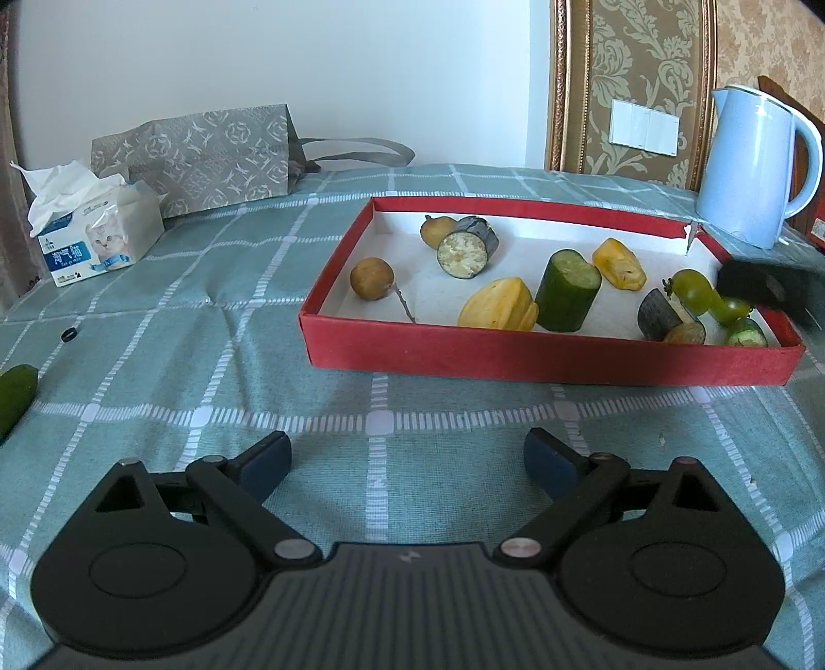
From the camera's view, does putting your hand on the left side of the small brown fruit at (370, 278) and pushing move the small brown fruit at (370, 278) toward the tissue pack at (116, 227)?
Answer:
No
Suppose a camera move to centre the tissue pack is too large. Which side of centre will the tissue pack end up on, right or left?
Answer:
Right
